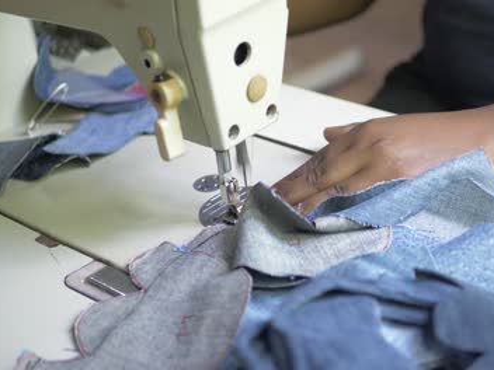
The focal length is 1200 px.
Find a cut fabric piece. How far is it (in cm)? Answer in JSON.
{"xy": [298, 238], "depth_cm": 85.6}
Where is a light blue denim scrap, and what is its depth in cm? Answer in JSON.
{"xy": [439, 201], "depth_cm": 89.9}
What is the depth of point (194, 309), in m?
0.811
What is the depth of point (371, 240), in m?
0.845
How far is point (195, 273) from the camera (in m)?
0.847
